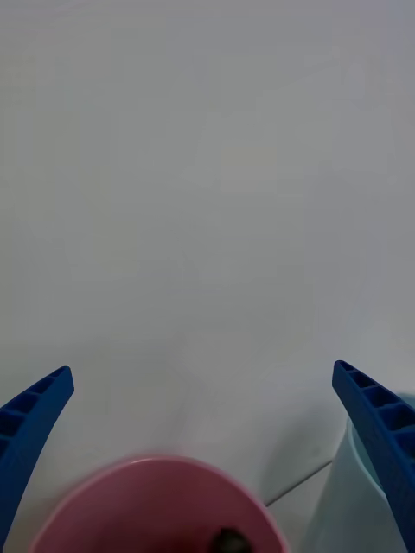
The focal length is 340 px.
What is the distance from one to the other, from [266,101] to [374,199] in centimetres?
14.3

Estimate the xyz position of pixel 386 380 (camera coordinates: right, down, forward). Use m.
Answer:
(0.239, 0.135, 0.446)

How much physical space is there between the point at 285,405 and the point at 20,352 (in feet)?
0.861

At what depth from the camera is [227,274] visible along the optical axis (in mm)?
241

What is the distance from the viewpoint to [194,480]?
26.2 centimetres

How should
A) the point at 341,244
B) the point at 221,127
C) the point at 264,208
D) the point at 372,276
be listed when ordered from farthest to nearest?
the point at 372,276 → the point at 341,244 → the point at 264,208 → the point at 221,127

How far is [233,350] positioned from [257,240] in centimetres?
9.1

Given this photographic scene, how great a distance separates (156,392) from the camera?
0.246 metres

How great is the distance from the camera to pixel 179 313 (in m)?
0.230

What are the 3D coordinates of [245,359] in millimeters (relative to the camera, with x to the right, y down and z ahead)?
(33, 68, 286)

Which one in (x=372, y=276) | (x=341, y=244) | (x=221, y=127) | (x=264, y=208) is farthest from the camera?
(x=372, y=276)

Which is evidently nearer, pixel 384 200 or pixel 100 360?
pixel 100 360

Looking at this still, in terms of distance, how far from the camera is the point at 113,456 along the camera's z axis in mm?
249

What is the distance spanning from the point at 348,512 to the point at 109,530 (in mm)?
197

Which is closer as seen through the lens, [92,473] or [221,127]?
[221,127]

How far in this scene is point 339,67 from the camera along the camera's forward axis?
23.7 cm

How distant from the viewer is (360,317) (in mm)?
363

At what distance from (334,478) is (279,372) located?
4.37 inches

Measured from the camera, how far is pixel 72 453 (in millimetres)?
227

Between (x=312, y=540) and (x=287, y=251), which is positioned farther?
(x=312, y=540)

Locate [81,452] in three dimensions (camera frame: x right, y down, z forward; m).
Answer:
(-0.085, 0.119, 0.231)

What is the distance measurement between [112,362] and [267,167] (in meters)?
0.166

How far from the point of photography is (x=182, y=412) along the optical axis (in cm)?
27.1
